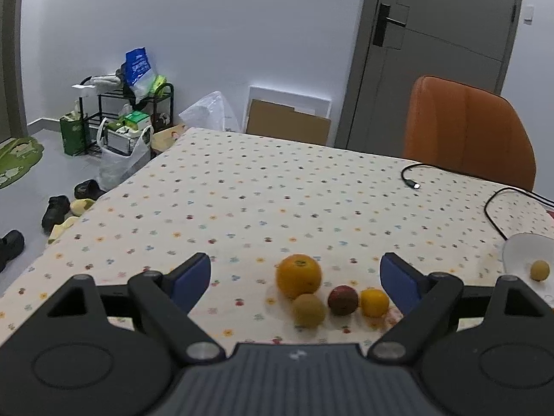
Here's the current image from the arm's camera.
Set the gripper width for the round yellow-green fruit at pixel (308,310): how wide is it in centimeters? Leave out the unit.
2.6
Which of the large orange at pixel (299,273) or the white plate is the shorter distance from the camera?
large orange
